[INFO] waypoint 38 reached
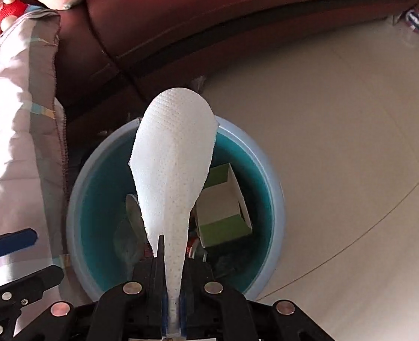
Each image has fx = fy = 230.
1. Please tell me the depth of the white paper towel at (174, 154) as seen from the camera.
Approx. 11.1 cm
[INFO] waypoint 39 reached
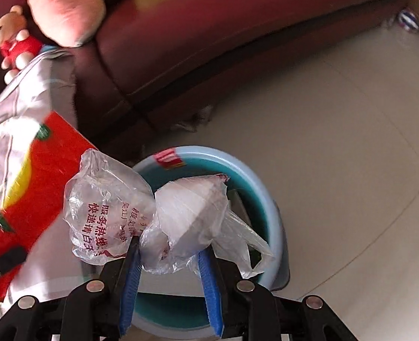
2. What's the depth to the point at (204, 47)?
Approx. 52.9 cm
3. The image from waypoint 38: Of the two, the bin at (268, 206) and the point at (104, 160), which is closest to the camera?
The bin at (268, 206)
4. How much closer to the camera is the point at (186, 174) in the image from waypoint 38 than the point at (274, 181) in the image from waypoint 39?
59.8 cm
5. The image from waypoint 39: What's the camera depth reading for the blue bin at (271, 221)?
Approx. 23.2 cm
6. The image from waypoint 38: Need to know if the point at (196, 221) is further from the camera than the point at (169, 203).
Yes
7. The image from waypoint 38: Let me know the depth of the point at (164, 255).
Approx. 9.6 cm
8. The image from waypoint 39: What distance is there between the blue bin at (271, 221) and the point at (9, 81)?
Approx. 97.5 cm
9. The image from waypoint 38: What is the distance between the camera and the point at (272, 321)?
Approx. 6.3 cm
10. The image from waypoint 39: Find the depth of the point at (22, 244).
Approx. 15.7 cm
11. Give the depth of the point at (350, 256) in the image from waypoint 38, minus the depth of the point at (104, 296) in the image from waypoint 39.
47.5 cm
